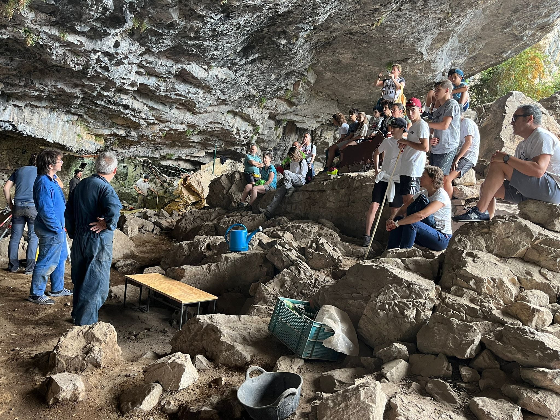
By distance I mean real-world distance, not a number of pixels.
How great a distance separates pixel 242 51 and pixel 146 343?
28.3 ft

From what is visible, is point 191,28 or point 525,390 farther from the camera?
point 191,28

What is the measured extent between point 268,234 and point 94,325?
3.84 meters

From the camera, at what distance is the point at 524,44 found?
556 inches

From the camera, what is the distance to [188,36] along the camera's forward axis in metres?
8.90

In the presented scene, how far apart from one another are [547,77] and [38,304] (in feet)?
74.2

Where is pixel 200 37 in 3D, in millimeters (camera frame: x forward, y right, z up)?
(8961, -1866, 4050)

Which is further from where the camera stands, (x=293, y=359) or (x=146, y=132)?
(x=146, y=132)

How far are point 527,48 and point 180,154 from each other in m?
14.9

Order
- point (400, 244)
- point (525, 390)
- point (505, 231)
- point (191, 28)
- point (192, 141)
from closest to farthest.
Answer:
point (525, 390)
point (505, 231)
point (400, 244)
point (191, 28)
point (192, 141)

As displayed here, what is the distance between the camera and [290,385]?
2.74 m

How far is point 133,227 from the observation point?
10094 mm

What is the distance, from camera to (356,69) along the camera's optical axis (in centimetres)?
1317

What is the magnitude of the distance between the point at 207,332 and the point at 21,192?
4.13 meters

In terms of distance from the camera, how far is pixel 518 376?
8.45ft

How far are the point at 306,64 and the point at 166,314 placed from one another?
31.6 feet

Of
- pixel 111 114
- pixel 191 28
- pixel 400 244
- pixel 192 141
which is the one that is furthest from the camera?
pixel 192 141

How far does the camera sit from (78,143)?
12.2 meters

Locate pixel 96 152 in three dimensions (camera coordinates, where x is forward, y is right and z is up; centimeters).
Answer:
(1365, -655, 205)

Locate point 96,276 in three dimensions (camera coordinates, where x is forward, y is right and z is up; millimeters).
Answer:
(3732, -1786, -644)

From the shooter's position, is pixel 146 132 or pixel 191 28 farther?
pixel 146 132

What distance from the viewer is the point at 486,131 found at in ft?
33.6

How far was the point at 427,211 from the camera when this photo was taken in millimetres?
4230
